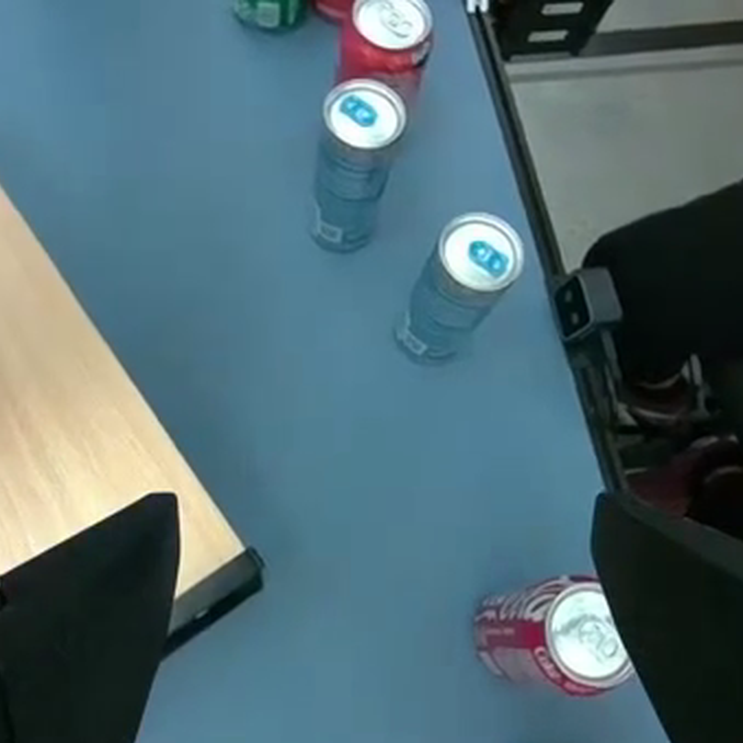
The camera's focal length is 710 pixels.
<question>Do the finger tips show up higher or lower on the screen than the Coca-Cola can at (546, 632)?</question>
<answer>Higher</answer>
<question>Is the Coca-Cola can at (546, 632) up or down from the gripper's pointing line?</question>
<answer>Down</answer>
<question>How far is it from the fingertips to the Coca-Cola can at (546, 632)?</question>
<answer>About 0.31 m</answer>
